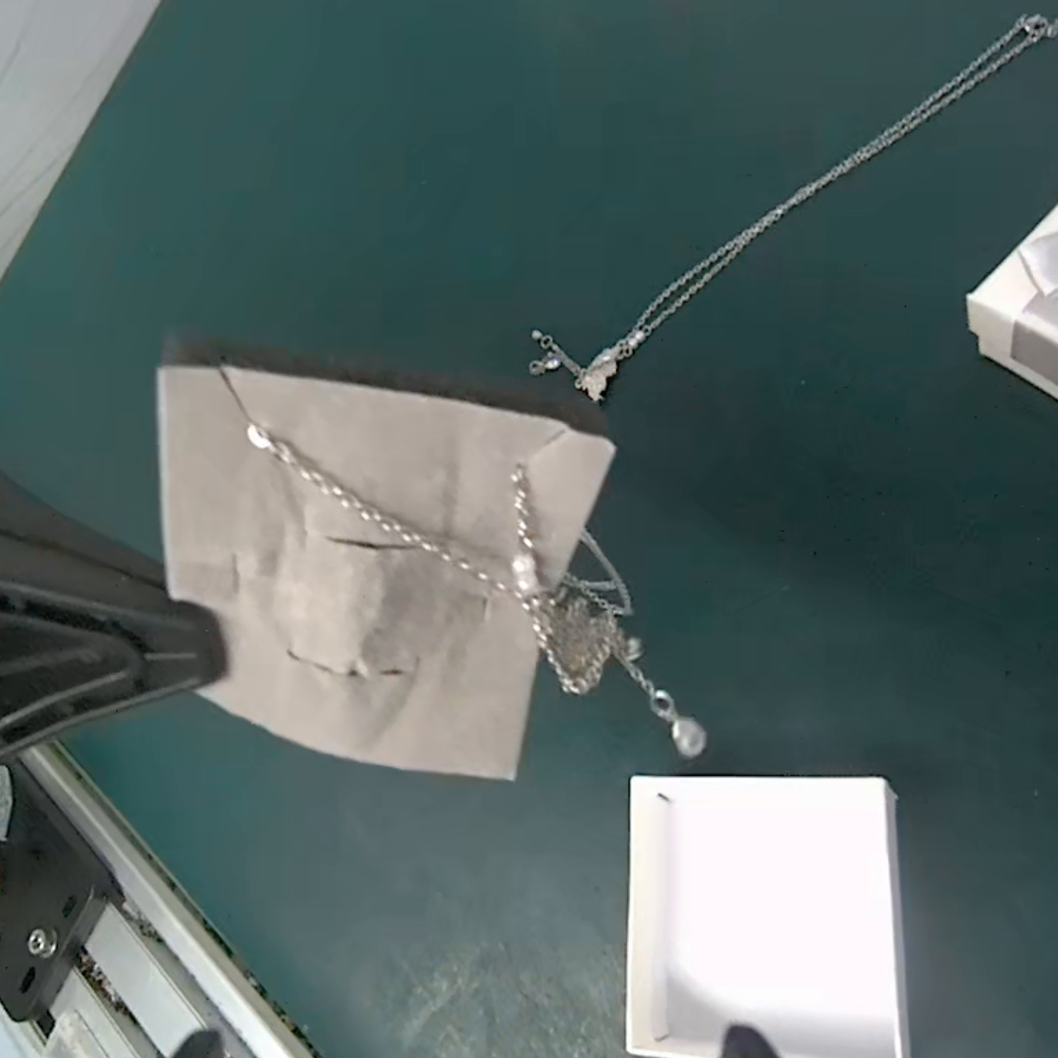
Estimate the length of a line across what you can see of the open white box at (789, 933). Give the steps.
Physical size: about 7.5 cm
Edges: (628, 932), (901, 934)
Size in pixels = sqrt((901 - 628)^2 + (934 - 932)^2) = 273 px
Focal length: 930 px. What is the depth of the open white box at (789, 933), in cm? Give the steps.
Distance = focal length * physical size / size in pixels = 930 * 7.5 / 273 = 25.5 cm
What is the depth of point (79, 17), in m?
0.630
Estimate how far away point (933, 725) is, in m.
0.276
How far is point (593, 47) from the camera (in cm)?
42.9
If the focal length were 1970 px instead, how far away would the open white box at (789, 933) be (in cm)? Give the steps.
Distance = focal length * physical size / size in pixels = 1970 * 7.5 / 273 = 54.1 cm
